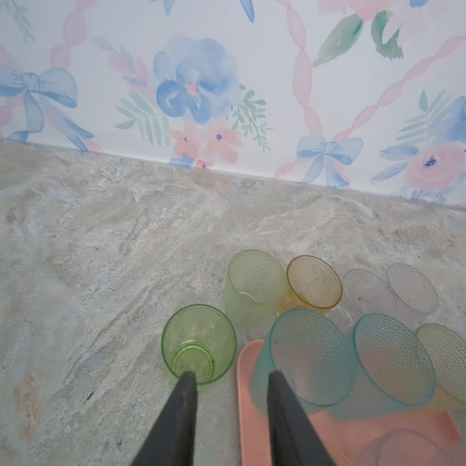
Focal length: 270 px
Is the x-value of the tall teal tumbler @ x=311, y=356 larger than that of the yellow tumbler @ x=453, y=369 in the image? Format: JSON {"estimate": "no"}
If you covered the half of the photo that does show the tall teal tumbler @ x=311, y=356, which half would stay visible, right or left? Format: JSON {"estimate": "left"}
If x runs from the photo's left edge rightward, is the yellow tumbler @ x=453, y=369's x minus the amber tumbler @ x=313, y=282's x negative? Format: JSON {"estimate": "no"}
If a ripple spread out evenly in all directions from the camera, which object would it pass first, the tall teal tumbler @ x=311, y=356 or the amber tumbler @ x=313, y=282? Format: JSON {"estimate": "the tall teal tumbler"}
